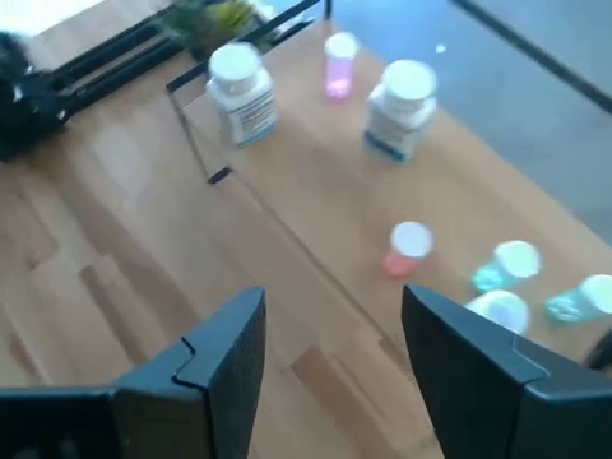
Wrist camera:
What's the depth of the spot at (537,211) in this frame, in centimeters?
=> Somewhere near 36.4cm.
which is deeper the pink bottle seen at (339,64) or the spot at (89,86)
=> The spot at (89,86) is the more distant one.
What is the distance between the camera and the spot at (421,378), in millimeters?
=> About 94mm.
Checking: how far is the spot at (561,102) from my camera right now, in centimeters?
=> Somewhere near 166.1cm.
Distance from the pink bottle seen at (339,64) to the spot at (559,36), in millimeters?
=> They're about 1920mm apart.
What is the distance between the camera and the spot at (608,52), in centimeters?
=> The spot at (608,52) sits about 176.2cm away.
